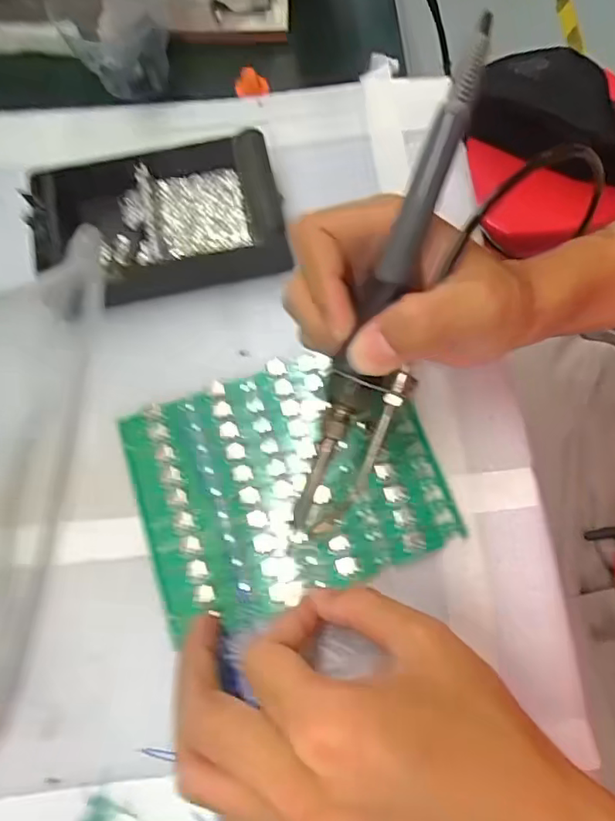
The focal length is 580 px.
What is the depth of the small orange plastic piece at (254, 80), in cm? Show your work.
Opposite edges: (234, 84), (269, 85)
Physical size across the view: about 2.2 cm
Apparent size = sqrt((269 - 234)^2 + (85 - 84)^2) = 35 px
Distance = focal length * physical size / apparent size = 580 * 2.2 / 35 = 36.5 cm
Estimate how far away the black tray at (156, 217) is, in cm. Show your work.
Opposite edges: (34, 248), (281, 197)
Physical size across the view: about 13.5 cm
Apparent size = sqrt((281 - 34)^2 + (248 - 197)^2) = 252 px
Distance = focal length * physical size / apparent size = 580 * 13.5 / 252 = 31.1 cm
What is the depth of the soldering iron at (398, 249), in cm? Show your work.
Opposite edges: (482, 13), (351, 504)
Physical size across the view: about 20.1 cm
Apparent size = sqrt((482 - 351)^2 + (504 - 13)^2) = 508 px
Distance = focal length * physical size / apparent size = 580 * 20.1 / 508 = 22.9 cm
